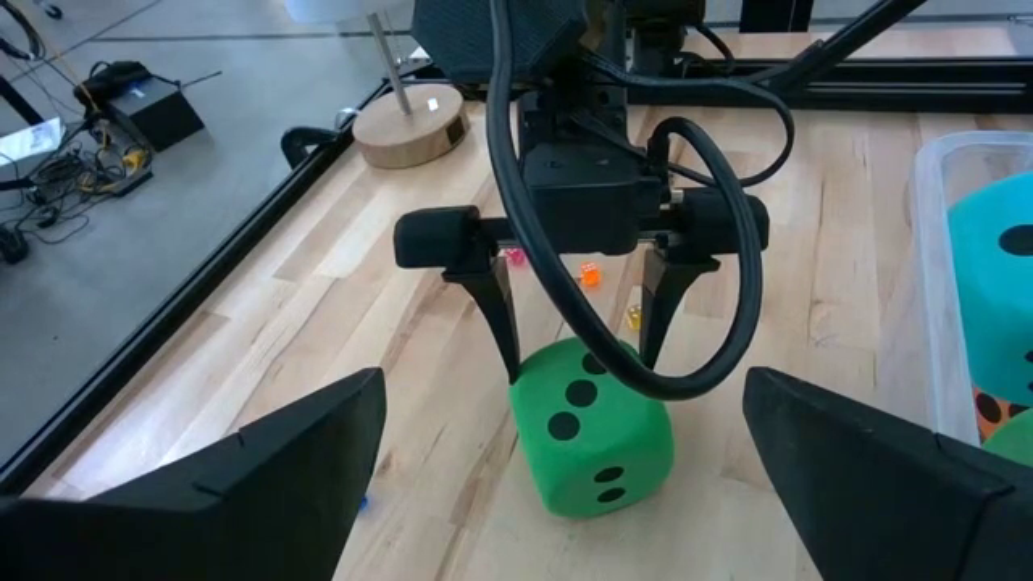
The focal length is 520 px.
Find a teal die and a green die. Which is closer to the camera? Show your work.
Teal die: pixel (991, 217), depth ≈ 22.2 cm
Green die: pixel (598, 438), depth ≈ 26.6 cm
Comparison: 22.2 < 26.6
Closer to the camera: teal die
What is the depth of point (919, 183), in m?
0.256
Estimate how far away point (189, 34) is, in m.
4.097
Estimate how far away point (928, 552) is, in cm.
6.5
